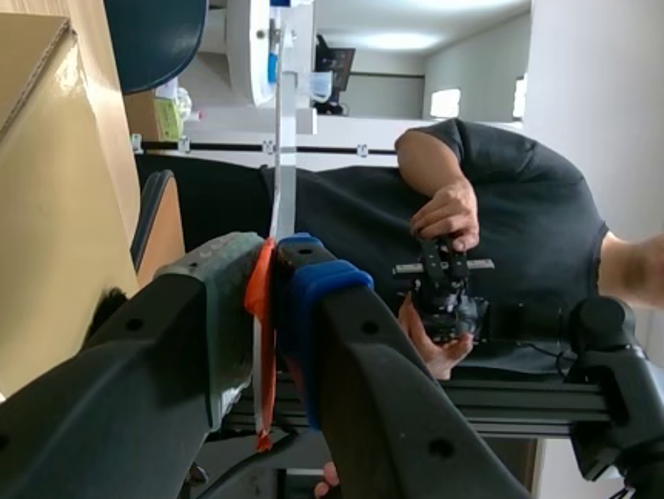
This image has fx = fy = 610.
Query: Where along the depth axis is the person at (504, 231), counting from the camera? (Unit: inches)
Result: 42.1 inches
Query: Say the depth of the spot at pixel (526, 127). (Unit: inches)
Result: 102.5 inches
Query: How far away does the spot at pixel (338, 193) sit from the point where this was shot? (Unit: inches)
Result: 39.5 inches
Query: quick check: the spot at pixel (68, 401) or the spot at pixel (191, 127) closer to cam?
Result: The spot at pixel (68, 401)
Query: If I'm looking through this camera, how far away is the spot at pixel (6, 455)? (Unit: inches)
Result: 2.4 inches
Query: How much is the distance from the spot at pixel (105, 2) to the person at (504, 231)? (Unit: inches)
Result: 30.6 inches
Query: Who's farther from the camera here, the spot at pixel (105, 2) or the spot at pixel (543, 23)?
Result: The spot at pixel (543, 23)
